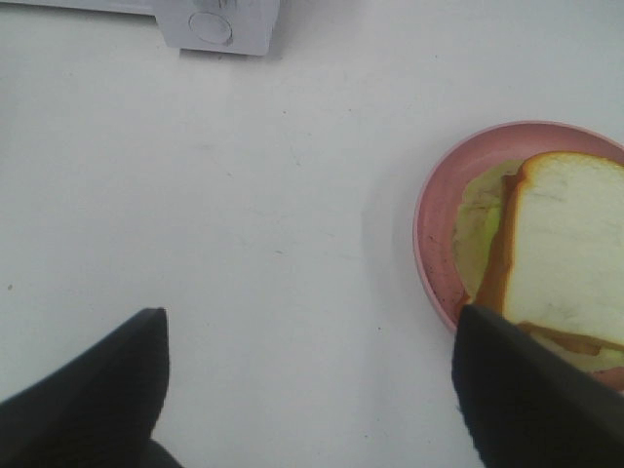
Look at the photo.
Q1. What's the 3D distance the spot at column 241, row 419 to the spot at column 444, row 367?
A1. 5.8 inches

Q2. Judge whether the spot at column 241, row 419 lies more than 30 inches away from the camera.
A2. no

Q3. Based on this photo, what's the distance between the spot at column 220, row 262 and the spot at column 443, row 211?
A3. 7.1 inches

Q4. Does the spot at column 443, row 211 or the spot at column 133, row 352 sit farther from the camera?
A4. the spot at column 443, row 211

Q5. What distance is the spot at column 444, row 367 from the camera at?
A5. 13.9 inches

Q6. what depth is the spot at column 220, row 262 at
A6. 15.1 inches

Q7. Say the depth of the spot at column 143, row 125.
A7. 17.0 inches

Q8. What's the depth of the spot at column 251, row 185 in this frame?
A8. 16.1 inches

